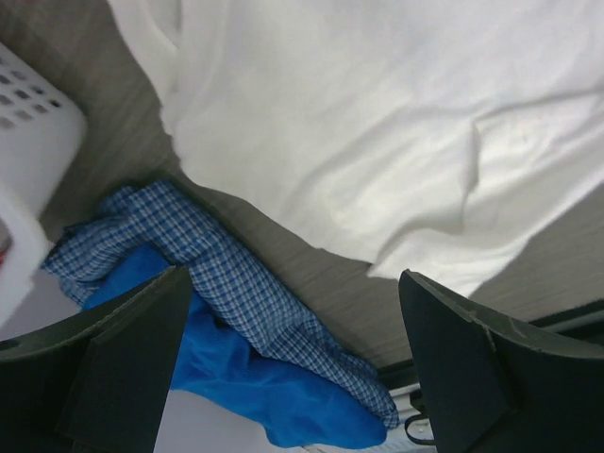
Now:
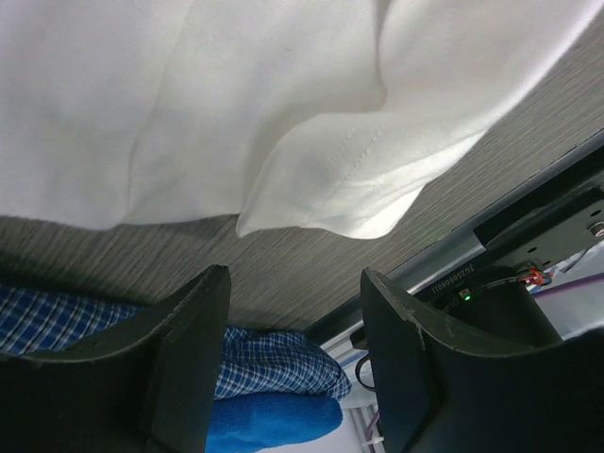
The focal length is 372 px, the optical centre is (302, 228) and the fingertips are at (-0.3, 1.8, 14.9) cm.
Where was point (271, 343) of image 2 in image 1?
[355, 362]
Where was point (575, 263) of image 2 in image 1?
out of view
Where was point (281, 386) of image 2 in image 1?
[353, 390]
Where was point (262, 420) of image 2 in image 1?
[335, 404]
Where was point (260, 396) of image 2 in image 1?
[338, 388]
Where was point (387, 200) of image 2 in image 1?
[453, 281]
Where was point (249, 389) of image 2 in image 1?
[335, 378]
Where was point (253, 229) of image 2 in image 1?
[376, 273]
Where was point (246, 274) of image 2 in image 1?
[359, 304]
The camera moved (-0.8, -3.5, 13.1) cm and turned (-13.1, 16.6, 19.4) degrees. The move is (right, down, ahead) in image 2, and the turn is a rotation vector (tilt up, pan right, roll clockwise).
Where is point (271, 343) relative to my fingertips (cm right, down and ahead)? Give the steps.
In image 1: (355, 362)
Lens distortion: small
With the camera's turn undone = (355, 362) rotated by (13.1, -16.6, -19.4) degrees = (273, 266)
Disparity in y = 266 - 343 = -77 px
Pixels from centre = 266 - 228 = 38 px
Depth = (focal length × move down - pixels from centre × move ahead) / disparity = (372 × (-3.5) - 38 × 13.1) / (-77) = (-1302 - 497.8) / (-77) = -1799.8 / (-77) = 23.4 cm
Right of the camera = (x - centre x) × depth / focal length = (271 - 302) × 23.4 / 372 = -1.9 cm
Down from the camera = (y - centre y) × depth / focal length = (343 - 228) × 23.4 / 372 = 7.2 cm
From the fingertips = (right, down, depth) - fingertips = (-1.9, 7.2, 23.4) - (-0.3, 1.8, 14.9) = (-1.6, 5.4, 8.5) cm
Is that point where the fingertips would close? no
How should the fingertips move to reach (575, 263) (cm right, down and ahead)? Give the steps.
In image 1: out of view, so can't triangulate
Depth ≈ 27.8 cm
Right of the camera ≈ 20.7 cm
Down from the camera ≈ 2.7 cm
From the fingertips = (right, down, depth) - fingertips = (20.7, 2.7, 27.8) - (-0.3, 1.8, 14.9) = (21.0, 0.9, 12.9) cm
Is that point where the fingertips would close? no
